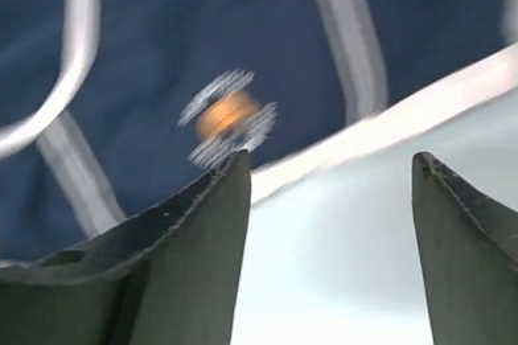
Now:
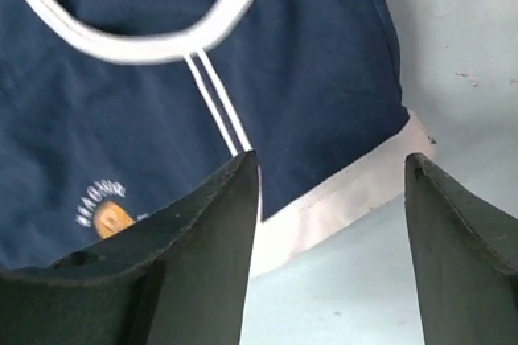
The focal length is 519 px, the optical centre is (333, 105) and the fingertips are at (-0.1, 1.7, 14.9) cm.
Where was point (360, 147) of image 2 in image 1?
[469, 58]
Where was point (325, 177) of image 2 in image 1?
[438, 78]
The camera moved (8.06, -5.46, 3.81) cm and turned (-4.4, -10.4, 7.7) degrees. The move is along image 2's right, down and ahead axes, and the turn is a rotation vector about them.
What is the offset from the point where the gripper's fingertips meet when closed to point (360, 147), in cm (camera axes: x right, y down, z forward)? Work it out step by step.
Match in image 1: (469, 58)
Lens distortion: small
With the camera's turn undone = (469, 58) rotated by (4.4, 10.4, -7.7) degrees = (567, -13)
Shift in x = 567 - 360 = 207 px
Pixels from centre = 567 - 333 = 234 px
Depth = (focal length * move right - pixels from centre * move ahead) / shift = (519 * 8.06 - 234 * 3.81) / 207 = (4183.14 - 891.54) / 207 = 3291.6 / 207 = 15.9 cm
Right of the camera = (x - centre x) * depth / focal length = (360 - 333) * 15.9 / 519 = 0.8 cm
Down from the camera = (y - centre y) * depth / focal length = (147 - 105) * 15.9 / 519 = 1.3 cm
From the fingertips = (right, down, depth) - fingertips = (0.8, 1.3, 15.9) - (-0.1, 1.7, 14.9) = (0.9, -0.4, 1.0) cm
Is that point where the fingertips would close? maybe
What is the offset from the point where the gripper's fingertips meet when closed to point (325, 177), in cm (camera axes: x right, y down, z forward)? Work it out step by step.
Match in image 1: (438, 78)
Lens distortion: small
With the camera's turn undone = (438, 78) rotated by (4.4, 10.4, -7.7) degrees = (534, 14)
Shift in x = 534 - 325 = 209 px
Pixels from centre = 534 - 333 = 201 px
Depth = (focal length * move right - pixels from centre * move ahead) / shift = (519 * 8.06 - 201 * 3.81) / 209 = (4183.14 - 765.81) / 209 = 3417.33 / 209 = 16.4 cm
Right of the camera = (x - centre x) * depth / focal length = (325 - 333) * 16.4 / 519 = -0.3 cm
Down from the camera = (y - centre y) * depth / focal length = (177 - 105) * 16.4 / 519 = 2.3 cm
From the fingertips = (right, down, depth) - fingertips = (-0.3, 2.3, 16.4) - (-0.1, 1.7, 14.9) = (-0.2, 0.6, 1.5) cm
Is that point where the fingertips would close? maybe
